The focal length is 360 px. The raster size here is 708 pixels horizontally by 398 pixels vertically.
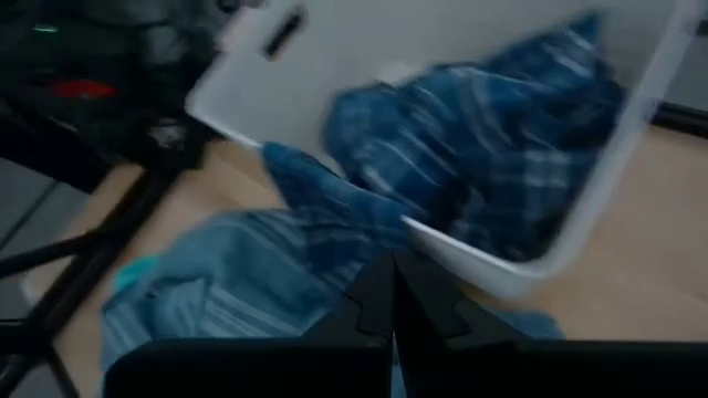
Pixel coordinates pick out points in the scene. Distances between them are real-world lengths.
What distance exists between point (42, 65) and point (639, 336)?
2.163 ft

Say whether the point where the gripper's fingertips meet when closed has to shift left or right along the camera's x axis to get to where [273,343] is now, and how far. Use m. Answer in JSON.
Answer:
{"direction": "left", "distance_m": 0.019}

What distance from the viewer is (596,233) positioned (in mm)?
387

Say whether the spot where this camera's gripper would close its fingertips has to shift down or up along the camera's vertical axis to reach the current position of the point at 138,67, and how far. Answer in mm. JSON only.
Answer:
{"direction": "up", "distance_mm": 162}

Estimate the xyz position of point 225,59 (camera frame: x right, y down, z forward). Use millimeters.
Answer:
(-132, -142, 359)

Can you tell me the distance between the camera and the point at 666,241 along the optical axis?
1.189 ft

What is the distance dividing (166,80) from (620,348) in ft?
1.562

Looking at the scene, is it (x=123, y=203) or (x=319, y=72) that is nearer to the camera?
(x=319, y=72)

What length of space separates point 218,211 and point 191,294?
0.840 feet

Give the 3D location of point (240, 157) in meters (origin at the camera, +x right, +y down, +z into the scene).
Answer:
(-0.203, -0.076, 0.633)

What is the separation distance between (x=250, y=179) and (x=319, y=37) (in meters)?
0.269

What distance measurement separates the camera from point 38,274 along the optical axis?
2.232 feet

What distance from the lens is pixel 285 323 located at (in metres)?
0.337

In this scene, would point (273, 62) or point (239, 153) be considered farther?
point (239, 153)

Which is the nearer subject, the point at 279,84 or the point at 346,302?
the point at 346,302

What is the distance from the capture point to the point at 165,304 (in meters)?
0.367

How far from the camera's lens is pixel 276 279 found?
1.198ft

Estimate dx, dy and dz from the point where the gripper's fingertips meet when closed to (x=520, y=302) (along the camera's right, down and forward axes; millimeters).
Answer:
(167, 92, 277)

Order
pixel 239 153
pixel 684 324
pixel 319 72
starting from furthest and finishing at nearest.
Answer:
pixel 239 153 > pixel 319 72 > pixel 684 324

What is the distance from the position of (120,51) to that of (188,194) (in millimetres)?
333

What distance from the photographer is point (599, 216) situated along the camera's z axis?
393 millimetres

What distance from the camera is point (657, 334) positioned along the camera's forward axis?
336 mm

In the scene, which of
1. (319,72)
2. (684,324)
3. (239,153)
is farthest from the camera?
(239,153)

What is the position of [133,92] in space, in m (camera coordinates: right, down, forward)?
(-0.256, -0.125, 0.409)

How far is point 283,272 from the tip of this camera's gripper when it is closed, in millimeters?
282

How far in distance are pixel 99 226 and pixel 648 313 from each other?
83.6 centimetres

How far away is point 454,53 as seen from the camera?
49.2cm
